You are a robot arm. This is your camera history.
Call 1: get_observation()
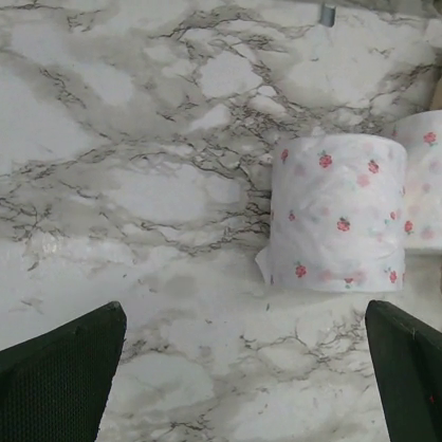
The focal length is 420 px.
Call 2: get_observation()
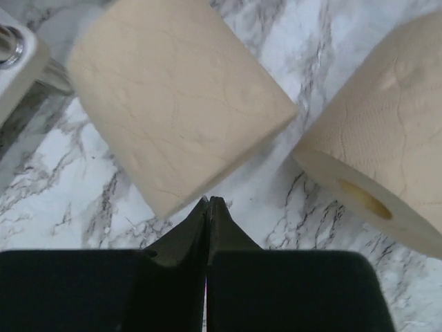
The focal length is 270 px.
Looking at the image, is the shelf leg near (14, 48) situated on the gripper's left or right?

Left.

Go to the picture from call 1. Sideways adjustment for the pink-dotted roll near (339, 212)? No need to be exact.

6 cm right.

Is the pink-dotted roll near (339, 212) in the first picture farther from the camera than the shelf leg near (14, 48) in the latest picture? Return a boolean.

True

